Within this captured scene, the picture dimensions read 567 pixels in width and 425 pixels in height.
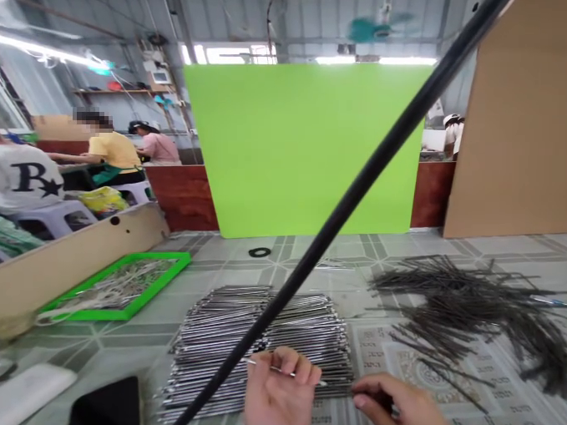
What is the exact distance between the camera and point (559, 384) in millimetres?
268

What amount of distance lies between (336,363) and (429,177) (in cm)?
71.9

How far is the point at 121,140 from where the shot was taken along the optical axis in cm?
283.7

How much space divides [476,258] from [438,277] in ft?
0.711

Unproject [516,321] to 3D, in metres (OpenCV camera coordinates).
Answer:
(0.417, 0.261, 0.383)

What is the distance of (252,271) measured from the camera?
0.665 metres

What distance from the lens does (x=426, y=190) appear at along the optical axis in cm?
78.7

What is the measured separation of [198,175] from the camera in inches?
32.65

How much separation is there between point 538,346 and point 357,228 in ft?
1.922

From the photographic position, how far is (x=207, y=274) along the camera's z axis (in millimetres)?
681

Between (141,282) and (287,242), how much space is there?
38.8 cm

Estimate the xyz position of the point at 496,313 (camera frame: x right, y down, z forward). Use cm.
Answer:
(39.4, 25.1, 40.4)

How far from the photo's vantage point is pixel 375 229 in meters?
0.831

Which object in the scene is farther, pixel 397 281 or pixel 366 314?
pixel 397 281

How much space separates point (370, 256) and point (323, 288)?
0.200 meters

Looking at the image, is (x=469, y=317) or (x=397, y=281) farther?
(x=397, y=281)

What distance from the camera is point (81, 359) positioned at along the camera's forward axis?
45.8 cm

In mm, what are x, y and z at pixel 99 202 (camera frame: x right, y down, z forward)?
(-1587, -95, 2688)

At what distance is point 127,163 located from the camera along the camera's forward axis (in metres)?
3.135

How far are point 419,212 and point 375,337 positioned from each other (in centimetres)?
58.9
